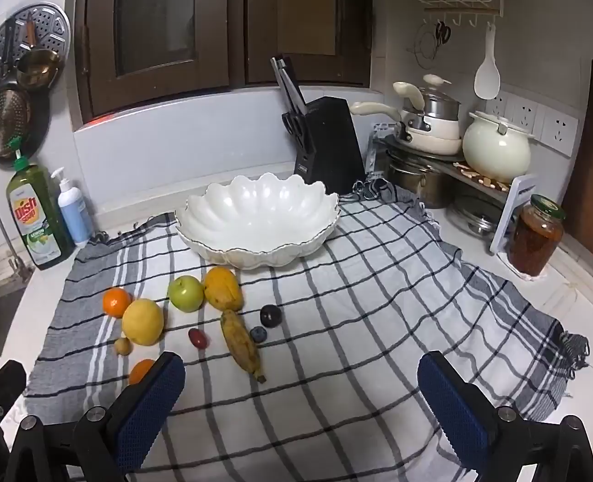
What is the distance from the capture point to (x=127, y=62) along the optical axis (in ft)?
1.510

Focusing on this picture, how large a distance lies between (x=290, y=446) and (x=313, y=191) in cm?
44.6

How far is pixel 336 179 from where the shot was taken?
2.090ft

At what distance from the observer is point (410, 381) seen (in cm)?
27.0

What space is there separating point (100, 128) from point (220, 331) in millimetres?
510

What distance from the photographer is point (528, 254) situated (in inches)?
15.87

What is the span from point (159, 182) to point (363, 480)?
2.186ft

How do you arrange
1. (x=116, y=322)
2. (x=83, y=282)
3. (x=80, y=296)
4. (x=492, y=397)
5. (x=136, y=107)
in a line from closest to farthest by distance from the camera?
1. (x=492, y=397)
2. (x=116, y=322)
3. (x=80, y=296)
4. (x=83, y=282)
5. (x=136, y=107)

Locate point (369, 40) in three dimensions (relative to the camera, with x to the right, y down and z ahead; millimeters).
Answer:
(203, -584, 645)

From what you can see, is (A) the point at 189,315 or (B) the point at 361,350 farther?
(A) the point at 189,315

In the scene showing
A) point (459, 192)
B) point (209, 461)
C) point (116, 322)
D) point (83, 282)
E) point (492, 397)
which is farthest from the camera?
point (459, 192)

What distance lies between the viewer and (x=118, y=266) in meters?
0.448

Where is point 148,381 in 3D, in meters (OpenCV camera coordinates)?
(-0.048, 0.044, 0.074)

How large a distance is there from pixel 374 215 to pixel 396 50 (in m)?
0.490

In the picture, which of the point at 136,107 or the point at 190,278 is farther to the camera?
the point at 136,107

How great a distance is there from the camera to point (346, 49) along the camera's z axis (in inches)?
25.51

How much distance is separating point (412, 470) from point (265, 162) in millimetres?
671

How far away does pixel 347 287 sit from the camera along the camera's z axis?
1.333 ft

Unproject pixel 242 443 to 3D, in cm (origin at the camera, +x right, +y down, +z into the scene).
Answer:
(-5.3, 19.2, 21.6)

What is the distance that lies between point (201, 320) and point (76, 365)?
20.1cm

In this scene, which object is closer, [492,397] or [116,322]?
[492,397]

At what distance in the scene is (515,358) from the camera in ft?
0.883

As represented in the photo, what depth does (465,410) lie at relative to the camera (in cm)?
5.9
